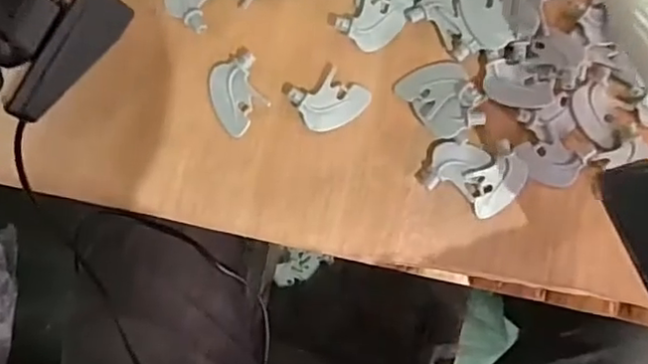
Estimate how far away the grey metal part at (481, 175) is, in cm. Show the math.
Endpoints: (422, 179), (527, 179)
Actual size ~ 6.6 cm
Size in pixels = 527 - 422 = 105 px
Focal length ~ 630 px
Depth = focal length * actual size / size in pixels = 630 * 6.6 / 105 = 39.6 cm
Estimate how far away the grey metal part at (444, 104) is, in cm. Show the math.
Endpoints: (420, 67), (465, 130)
Actual size ~ 4.7 cm
Size in pixels = sqrt((465 - 420)**2 + (130 - 67)**2) = 77 px
Depth = focal length * actual size / size in pixels = 630 * 4.7 / 77 = 38.5 cm
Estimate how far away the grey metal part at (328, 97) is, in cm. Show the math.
Endpoints: (303, 122), (368, 90)
Actual size ~ 4.5 cm
Size in pixels = sqrt((368 - 303)**2 + (122 - 90)**2) = 72 px
Depth = focal length * actual size / size in pixels = 630 * 4.5 / 72 = 39.4 cm
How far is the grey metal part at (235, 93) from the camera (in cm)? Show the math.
Endpoints: (220, 62), (244, 134)
Actual size ~ 4.6 cm
Size in pixels = sqrt((244 - 220)**2 + (134 - 62)**2) = 76 px
Depth = focal length * actual size / size in pixels = 630 * 4.6 / 76 = 38.1 cm
